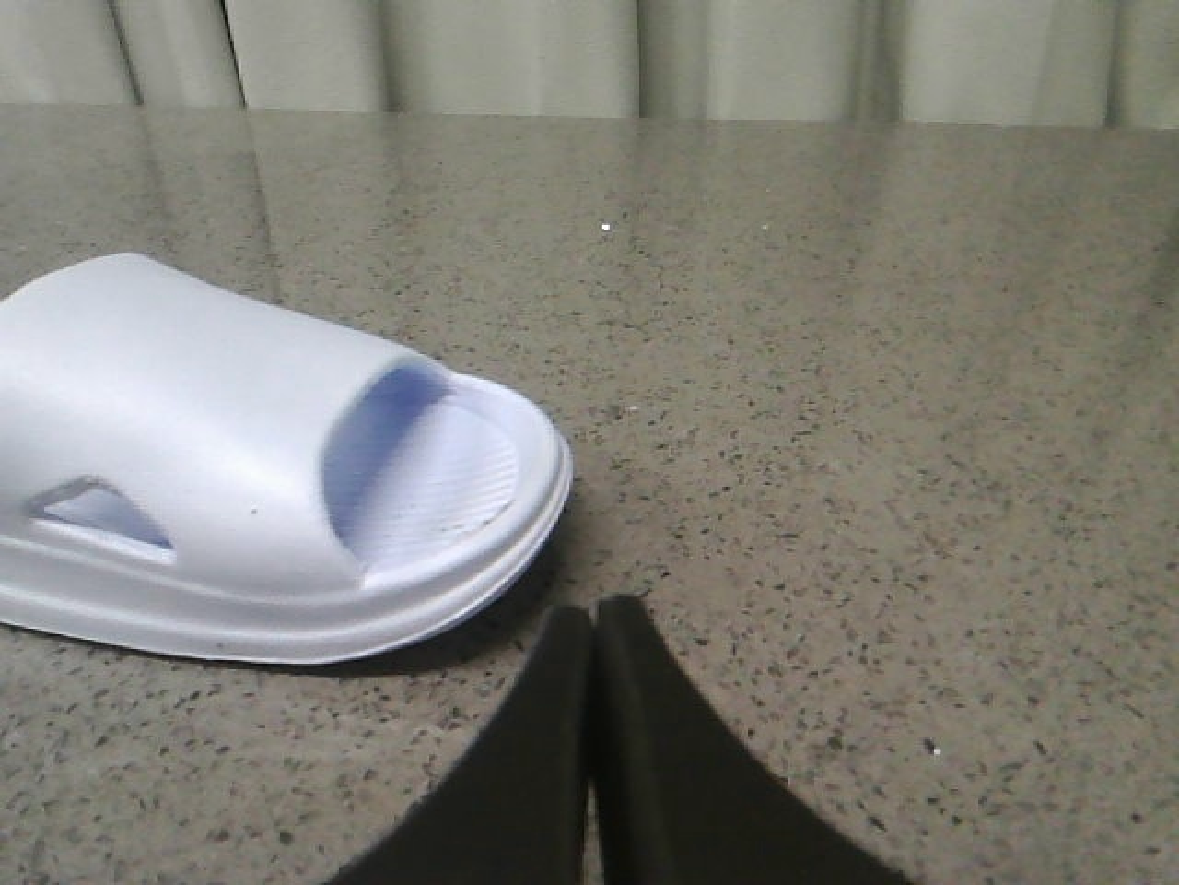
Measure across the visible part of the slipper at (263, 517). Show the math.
Physical span ≈ 8.6 cm
Edges: (237, 661), (300, 314)
Apparent span = √((300 - 237)² + (661 - 314)²) = 353 px
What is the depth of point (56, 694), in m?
0.184
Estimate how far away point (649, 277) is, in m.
0.368
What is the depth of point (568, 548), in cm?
22.3
